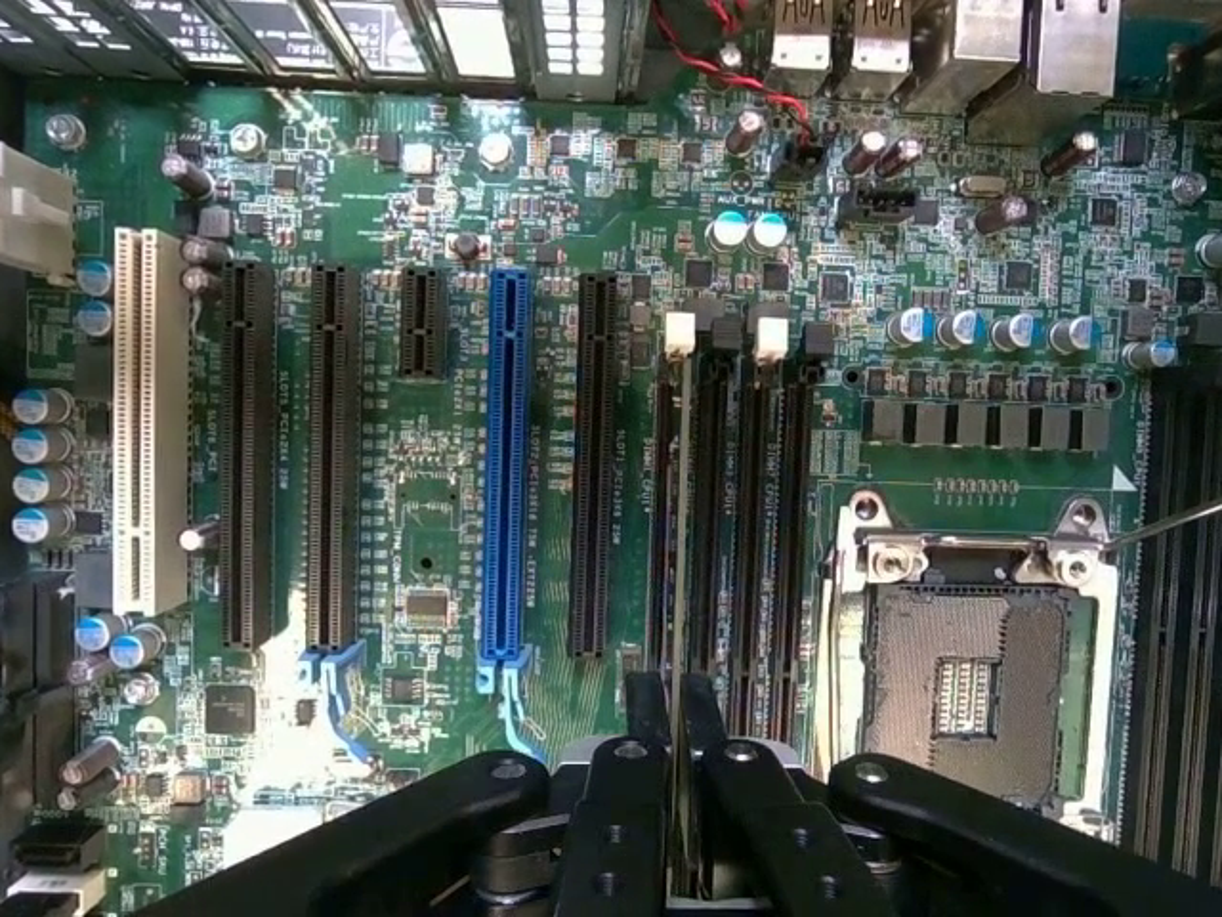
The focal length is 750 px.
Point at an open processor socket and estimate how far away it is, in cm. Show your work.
Position in the image: (967, 669)
Opposite edges: (818, 657), (1114, 668)
Apparent size = √((1114 − 818)² + (668 − 657)²) = 296 px
Real size ≈ 7.8 cm
Depth = focal length × real size / apparent size = 750 × 7.8 / 296 = 19.8 cm
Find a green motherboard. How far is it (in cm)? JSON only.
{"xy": [422, 574], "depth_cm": 18.4}
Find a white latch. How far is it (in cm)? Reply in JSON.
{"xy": [680, 339], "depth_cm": 16.5}
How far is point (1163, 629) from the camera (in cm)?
18.9
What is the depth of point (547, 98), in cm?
18.0
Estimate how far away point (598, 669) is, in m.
0.19
